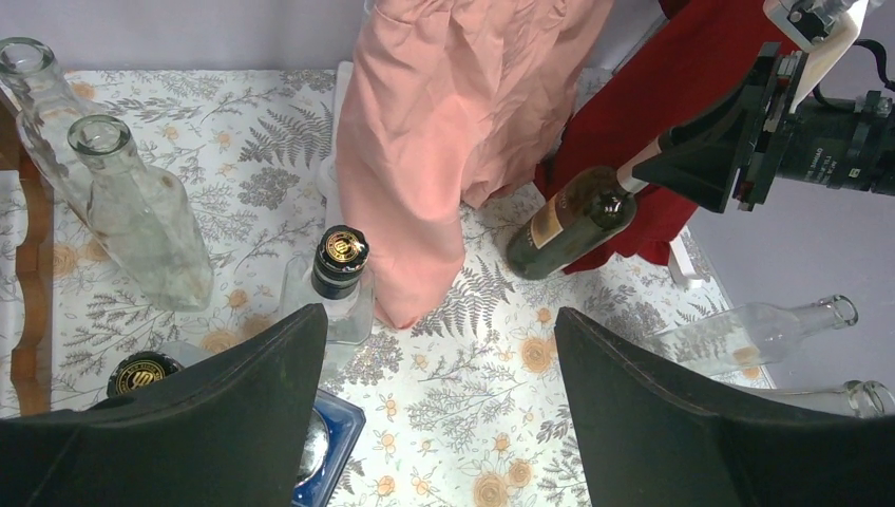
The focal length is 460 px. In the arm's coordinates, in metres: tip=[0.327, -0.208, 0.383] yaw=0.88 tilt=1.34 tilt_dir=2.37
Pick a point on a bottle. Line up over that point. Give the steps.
Bottle: pixel (140, 219)
Where the gripper would land: (328, 426)
Error right in the image ~ -0.157 m
Error up in the image ~ 0.109 m
Image right, in the arm's axes = (cos(yaw), sin(yaw)) = (cos(0.88), sin(0.88)) = (0.637, 0.771)
Image up, in the arm's axes = (-sin(yaw), cos(yaw)) = (-0.771, 0.637)
Move = error right * image right + error up * image up = -0.157 * (0.637, 0.771) + 0.109 * (-0.771, 0.637) = (-0.184, -0.052) m
Target = tip + move = (0.327, -0.208) + (-0.184, -0.052) = (0.143, -0.260) m
Distance to move = sqrt((-0.184)**2 + (-0.052)**2) = 0.191 m
Lined up before the move (within 0.02 m)? 0.191 >= 0.02, so no
